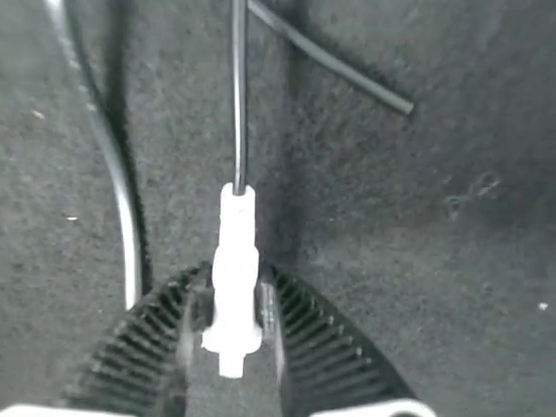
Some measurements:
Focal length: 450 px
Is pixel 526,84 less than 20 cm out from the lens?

yes

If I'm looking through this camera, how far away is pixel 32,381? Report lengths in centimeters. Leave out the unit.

15.6

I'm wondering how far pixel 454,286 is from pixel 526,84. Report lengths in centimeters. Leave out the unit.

5.9

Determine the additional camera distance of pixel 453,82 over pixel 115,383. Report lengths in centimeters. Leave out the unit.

2.1

